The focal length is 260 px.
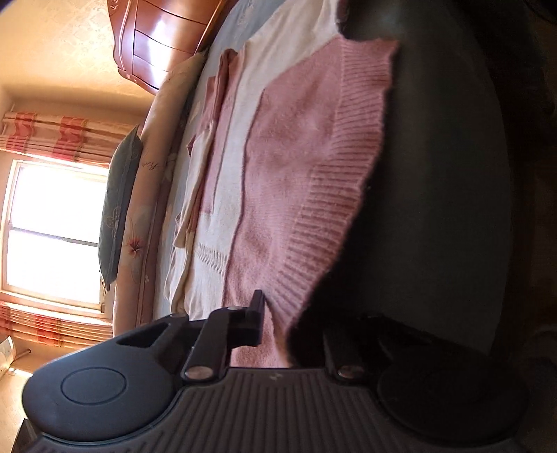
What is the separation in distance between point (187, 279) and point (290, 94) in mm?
314

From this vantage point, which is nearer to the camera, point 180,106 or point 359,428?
point 359,428

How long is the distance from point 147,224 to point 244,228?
849 millimetres

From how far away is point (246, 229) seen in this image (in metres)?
0.223

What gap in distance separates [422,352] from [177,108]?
3.781 ft

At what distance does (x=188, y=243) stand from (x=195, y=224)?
3.3cm

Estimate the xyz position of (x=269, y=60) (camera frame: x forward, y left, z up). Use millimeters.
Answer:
(250, 8, 201)

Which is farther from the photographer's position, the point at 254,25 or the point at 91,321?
the point at 91,321

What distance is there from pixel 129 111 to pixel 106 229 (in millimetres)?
1825

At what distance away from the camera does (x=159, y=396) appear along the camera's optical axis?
47 mm

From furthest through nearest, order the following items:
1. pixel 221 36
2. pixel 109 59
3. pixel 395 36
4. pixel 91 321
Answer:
1. pixel 91 321
2. pixel 109 59
3. pixel 221 36
4. pixel 395 36

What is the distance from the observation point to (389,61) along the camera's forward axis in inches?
4.31

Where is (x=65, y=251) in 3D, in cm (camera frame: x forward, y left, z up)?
(199.4, 214.0, -16.0)

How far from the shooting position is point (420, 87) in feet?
0.317

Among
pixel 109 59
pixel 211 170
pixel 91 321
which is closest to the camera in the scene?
pixel 211 170

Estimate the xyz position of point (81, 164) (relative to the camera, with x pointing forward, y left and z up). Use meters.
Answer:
(1.898, 1.857, 0.677)

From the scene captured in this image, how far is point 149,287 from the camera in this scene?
958mm

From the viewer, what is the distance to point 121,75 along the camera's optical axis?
4.459 feet

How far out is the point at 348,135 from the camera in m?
0.131

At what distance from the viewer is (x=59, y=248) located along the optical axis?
1.955 metres

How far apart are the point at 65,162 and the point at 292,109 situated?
8.951 ft

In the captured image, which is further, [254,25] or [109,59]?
[109,59]

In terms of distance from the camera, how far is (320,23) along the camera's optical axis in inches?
6.74
